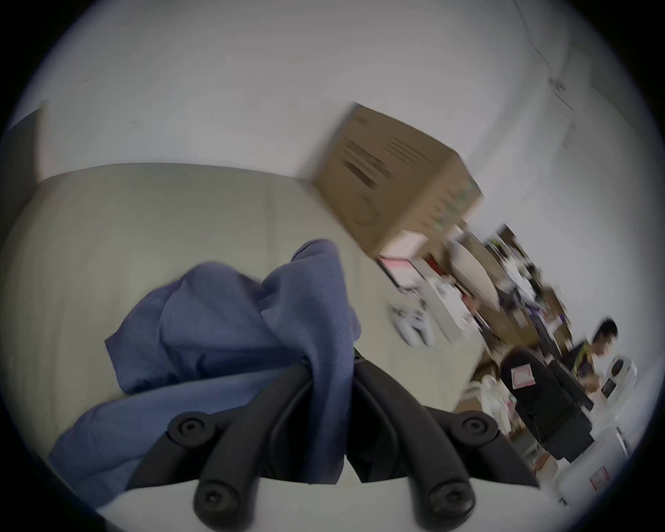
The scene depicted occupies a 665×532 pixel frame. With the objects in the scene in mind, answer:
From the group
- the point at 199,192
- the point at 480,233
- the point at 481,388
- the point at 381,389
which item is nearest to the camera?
the point at 381,389

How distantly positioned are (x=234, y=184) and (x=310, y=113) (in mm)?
469

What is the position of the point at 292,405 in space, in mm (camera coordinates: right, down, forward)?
(-15, 52, 61)

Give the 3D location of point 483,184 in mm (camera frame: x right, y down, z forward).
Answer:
(1691, -913, 1677)

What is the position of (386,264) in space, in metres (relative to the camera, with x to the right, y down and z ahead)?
(0.216, -0.008, 0.770)

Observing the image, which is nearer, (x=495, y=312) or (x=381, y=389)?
(x=381, y=389)

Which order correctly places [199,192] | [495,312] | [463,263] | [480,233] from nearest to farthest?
1. [199,192]
2. [463,263]
3. [495,312]
4. [480,233]

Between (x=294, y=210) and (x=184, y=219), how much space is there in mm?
407

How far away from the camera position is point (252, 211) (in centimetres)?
60.6

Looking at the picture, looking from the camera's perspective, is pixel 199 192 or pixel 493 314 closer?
pixel 199 192

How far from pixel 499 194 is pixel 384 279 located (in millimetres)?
2240

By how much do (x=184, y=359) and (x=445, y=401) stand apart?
62.8 cm

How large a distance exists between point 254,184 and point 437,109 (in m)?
1.243

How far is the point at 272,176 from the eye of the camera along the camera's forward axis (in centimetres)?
86.8

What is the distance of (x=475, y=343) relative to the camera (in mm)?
718

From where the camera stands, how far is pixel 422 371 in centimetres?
47.0

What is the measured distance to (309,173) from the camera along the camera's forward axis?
99.5 centimetres

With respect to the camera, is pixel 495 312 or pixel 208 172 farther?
pixel 495 312

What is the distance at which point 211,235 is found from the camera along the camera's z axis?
452 millimetres

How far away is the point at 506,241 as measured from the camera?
1821 millimetres

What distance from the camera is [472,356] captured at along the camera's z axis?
63.3 centimetres

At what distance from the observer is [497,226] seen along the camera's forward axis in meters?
1.877

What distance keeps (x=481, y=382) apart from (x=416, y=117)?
1466 mm
